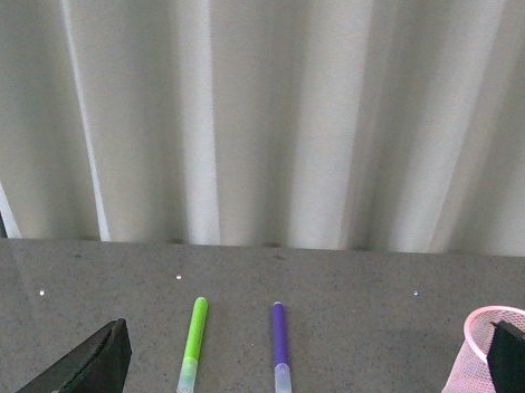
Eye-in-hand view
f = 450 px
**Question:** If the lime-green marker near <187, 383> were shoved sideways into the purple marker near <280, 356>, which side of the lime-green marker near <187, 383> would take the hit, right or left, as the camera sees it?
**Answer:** right

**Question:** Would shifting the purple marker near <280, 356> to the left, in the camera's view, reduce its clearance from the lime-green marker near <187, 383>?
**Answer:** yes

